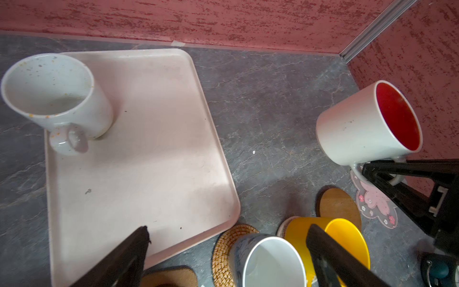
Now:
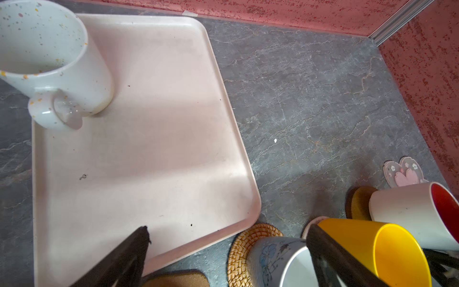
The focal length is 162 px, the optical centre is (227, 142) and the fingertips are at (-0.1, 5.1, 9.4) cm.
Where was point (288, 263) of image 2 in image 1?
[252, 250]
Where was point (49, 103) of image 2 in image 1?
[65, 135]
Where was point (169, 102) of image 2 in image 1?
[160, 124]
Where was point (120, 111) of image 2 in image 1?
[119, 134]
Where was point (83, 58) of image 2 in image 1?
[90, 98]
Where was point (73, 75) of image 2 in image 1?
[83, 112]
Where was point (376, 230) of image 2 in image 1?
[326, 224]
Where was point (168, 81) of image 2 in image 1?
[159, 105]
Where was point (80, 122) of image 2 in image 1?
[86, 146]
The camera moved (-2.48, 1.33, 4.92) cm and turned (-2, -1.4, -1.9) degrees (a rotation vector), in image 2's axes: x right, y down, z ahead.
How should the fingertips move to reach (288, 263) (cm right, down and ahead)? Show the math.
Same point in image 1: (252, 250)
Lens distortion: small
Without the rotation = (252, 250) rotated by (2, 1.4, 1.9) degrees = (252, 243)
Shift in x = 252 − 288 = -36 px
Pixels from centre = 252 − 227 = 25 px
Depth = (focal length × move right − pixels from centre × move ahead) ÷ shift = (162 × (-2.48) − 25 × 4.92) ÷ (-36) = (-401.76 − 123) ÷ (-36) = -524.76 ÷ (-36) = 14.6 cm
Right of the camera ≈ 5.5 cm
Down from the camera ≈ 10.3 cm
From the fingertips = (right, down, depth) − fingertips = (5.5, 10.3, 14.6) − (-0.1, 5.1, 9.4) = (5.6, 5.2, 5.2) cm
Between the fingers? no
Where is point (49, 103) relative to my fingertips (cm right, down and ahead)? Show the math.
Same point in image 1: (65, 135)
Lens distortion: small
Without the rotation = (65, 135) rotated by (2, 1.4, 1.9) degrees = (73, 124)
Shift in x = 73 − 49 = 24 px
Pixels from centre = 73 − 227 = -154 px
Depth = (focal length × move right − pixels from centre × move ahead) ÷ shift = (162 × (-2.48) − (-154) × 4.92) ÷ 24 = (-401.76 − (-757.68)) ÷ 24 = 355.92 ÷ 24 = 14.8 cm
Right of the camera ≈ -16.4 cm
Down from the camera ≈ -3.3 cm
From the fingertips = (right, down, depth) − fingertips = (-16.4, -3.3, 14.8) − (-0.1, 5.1, 9.4) = (-16.3, -8.4, 5.4) cm
Between the fingers? no
